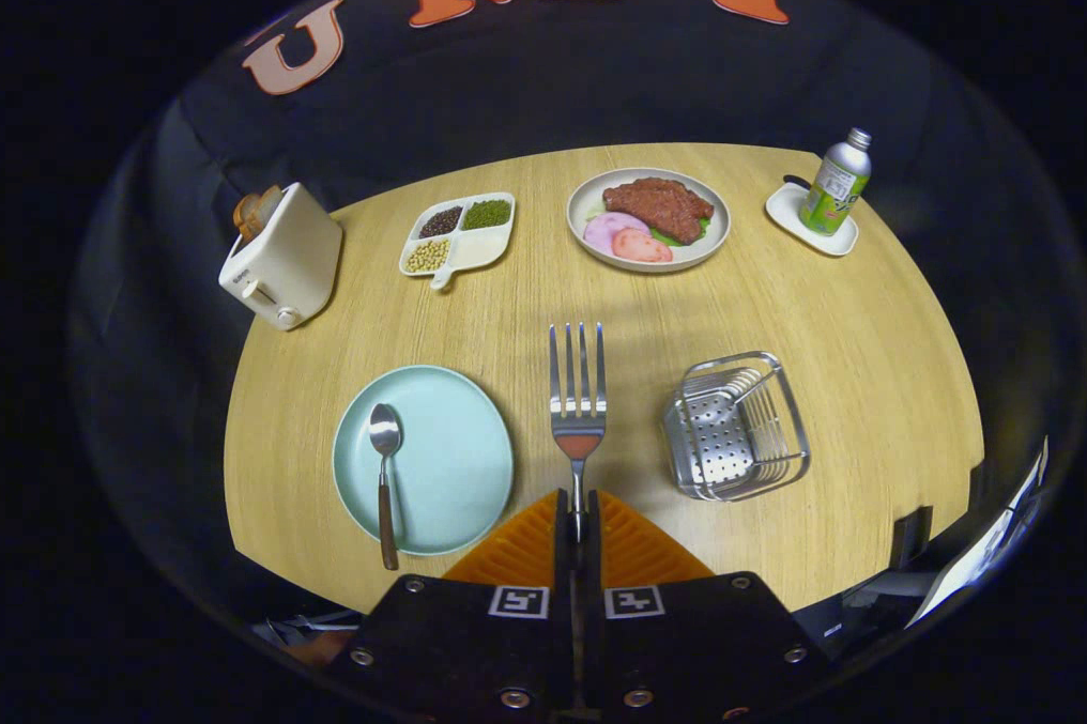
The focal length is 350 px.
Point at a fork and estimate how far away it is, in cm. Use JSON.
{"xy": [577, 436], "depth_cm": 14.7}
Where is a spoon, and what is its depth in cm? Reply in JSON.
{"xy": [386, 436], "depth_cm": 31.9}
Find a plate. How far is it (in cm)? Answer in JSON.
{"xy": [448, 468], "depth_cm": 30.6}
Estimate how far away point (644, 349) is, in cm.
34.5
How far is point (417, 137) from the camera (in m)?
0.535
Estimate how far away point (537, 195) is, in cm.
49.7
